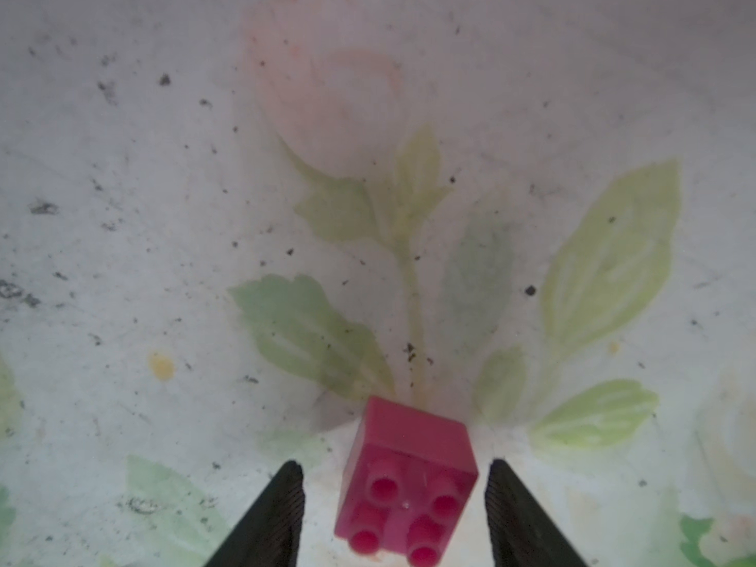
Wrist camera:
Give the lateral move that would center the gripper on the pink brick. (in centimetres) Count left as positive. -0.3
